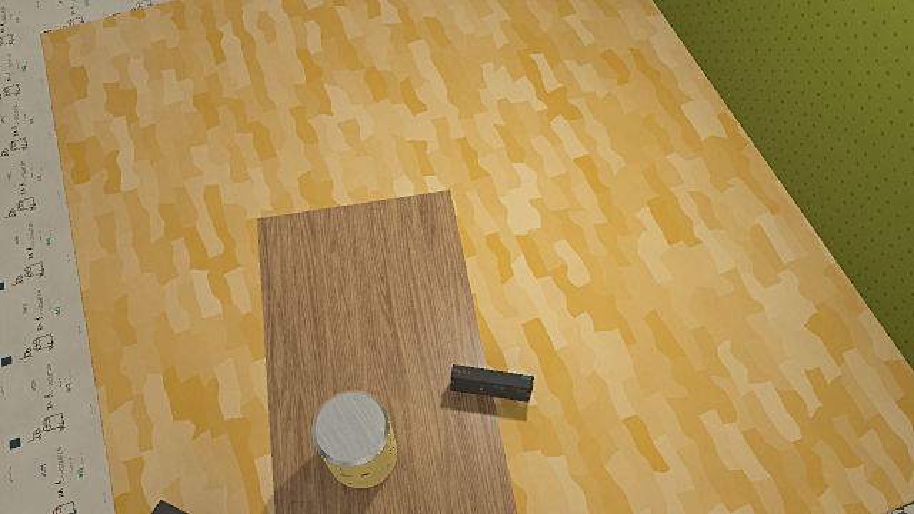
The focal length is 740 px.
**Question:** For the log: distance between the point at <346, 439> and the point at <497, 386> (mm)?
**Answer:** 180

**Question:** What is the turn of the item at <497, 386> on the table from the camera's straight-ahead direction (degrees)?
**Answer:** 81

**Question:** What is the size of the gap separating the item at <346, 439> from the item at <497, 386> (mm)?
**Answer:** 81

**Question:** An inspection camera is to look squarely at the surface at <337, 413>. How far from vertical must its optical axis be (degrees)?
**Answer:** 0

